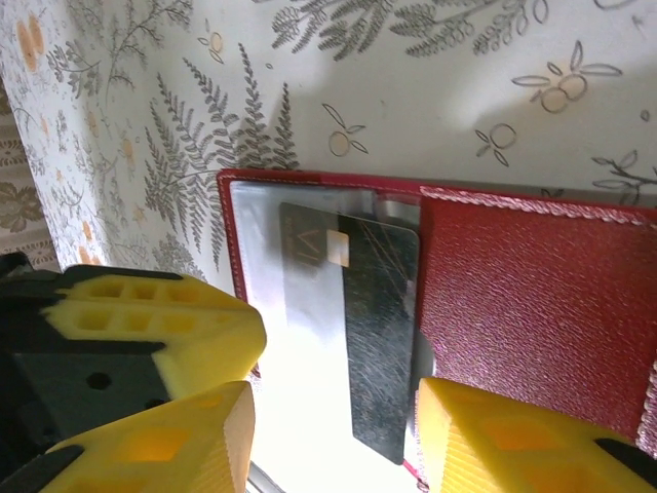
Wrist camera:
**How much more depth does point (285, 160) have than point (534, 296), in meters? Round it. Digits only.**
0.06

**Depth to point (514, 171), please. (Unit: meters) Round it. Digits only.**
0.09

**Compute the depth difference, point (201, 159) minus point (360, 421). (Unit: meters) Round it. Digits only.**
0.04

